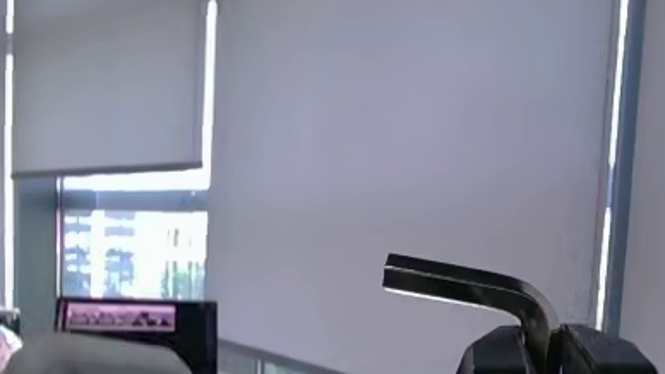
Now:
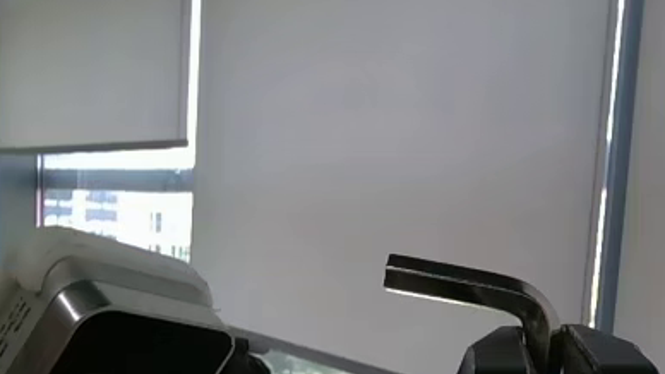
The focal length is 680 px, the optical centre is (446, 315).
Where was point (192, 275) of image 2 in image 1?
[178, 362]
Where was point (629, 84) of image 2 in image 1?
[629, 108]
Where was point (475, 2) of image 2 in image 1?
[478, 28]
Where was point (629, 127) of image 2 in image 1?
[632, 150]
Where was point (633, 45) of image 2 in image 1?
[632, 69]
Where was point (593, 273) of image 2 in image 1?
[597, 293]
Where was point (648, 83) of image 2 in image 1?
[647, 106]
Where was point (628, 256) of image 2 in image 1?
[630, 276]
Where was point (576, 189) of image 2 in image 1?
[579, 211]
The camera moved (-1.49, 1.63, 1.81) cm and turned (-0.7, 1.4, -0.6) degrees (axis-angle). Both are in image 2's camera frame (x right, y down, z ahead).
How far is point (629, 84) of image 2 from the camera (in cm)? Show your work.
Same point in image 1: (629, 108)
Lens distortion: small
Without the rotation = (629, 108) rotated by (0.7, -1.4, 0.6) degrees = (614, 102)
Parallax in y = 102 − 84 = 18 px
Pixels from centre = 102 − 315 = -213 px
Depth = (focal length × move down − pixels from centre × move ahead) / parallax = (680 × 1.63 − (-213) × 1.81) / 18 = (1108.4 − (-385.53)) / 18 = 1493.93 / 18 = 83.0 cm
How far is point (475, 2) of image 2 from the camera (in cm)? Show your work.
Same point in image 1: (478, 28)
Lens distortion: small
Without the rotation = (478, 28) rotated by (0.7, -1.4, 0.6) degrees = (465, 19)
Parallax in y = 19 − 2 = 17 px
Pixels from centre = 19 − 315 = -296 px
Depth = (focal length × move down − pixels from centre × move ahead) / parallax = (680 × 1.63 − (-296) × 1.81) / 17 = (1108.4 − (-535.76)) / 17 = 1644.16 / 17 = 96.7 cm
